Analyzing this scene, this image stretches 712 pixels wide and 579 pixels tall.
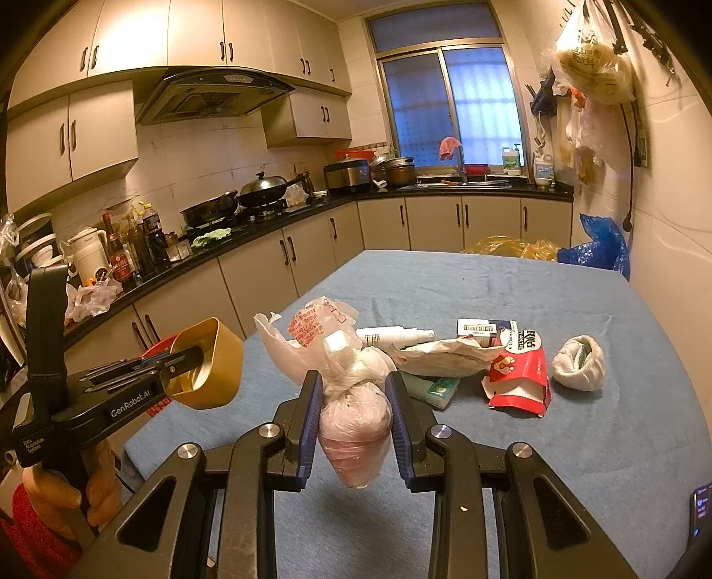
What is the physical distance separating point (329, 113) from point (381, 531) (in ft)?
7.769

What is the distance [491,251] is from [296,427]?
1.126 meters

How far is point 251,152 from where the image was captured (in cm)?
158.7

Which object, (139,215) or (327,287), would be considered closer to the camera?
(327,287)

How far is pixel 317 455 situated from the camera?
0.221m

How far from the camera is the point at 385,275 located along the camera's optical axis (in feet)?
1.851

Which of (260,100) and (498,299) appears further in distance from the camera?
(260,100)

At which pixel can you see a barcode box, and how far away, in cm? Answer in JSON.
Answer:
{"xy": [485, 330], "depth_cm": 29.2}

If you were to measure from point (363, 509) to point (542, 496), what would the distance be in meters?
0.168

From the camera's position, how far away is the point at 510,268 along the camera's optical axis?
0.513 metres

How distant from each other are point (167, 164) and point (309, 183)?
108.3 cm

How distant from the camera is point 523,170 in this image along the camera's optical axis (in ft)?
5.180

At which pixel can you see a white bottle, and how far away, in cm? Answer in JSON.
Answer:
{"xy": [392, 335], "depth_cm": 33.4}

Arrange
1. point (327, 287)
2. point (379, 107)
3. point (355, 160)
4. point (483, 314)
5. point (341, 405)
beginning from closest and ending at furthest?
point (341, 405) < point (483, 314) < point (327, 287) < point (355, 160) < point (379, 107)

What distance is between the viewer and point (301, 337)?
126 millimetres

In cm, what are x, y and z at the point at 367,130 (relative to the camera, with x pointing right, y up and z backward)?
(14.2, 152.6, -200.6)

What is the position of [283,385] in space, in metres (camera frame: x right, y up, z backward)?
(-0.082, -0.096, -0.314)

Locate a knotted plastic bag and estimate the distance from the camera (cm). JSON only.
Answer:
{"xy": [352, 414], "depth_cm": 9.6}

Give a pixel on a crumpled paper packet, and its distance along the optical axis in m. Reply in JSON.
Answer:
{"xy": [445, 356], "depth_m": 0.248}

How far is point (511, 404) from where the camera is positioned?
21.6 cm

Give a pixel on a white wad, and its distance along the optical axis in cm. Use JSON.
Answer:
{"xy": [579, 363], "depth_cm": 20.8}

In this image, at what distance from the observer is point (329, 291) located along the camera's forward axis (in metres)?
0.539

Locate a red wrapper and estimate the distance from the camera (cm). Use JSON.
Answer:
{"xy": [521, 374], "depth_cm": 22.4}
